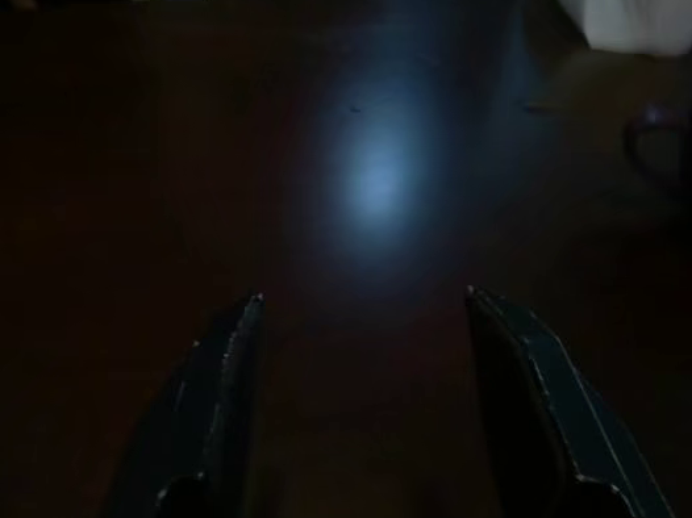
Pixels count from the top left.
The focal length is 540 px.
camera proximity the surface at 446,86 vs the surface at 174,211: surface at 174,211
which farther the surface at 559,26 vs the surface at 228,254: surface at 559,26
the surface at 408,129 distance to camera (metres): 0.317
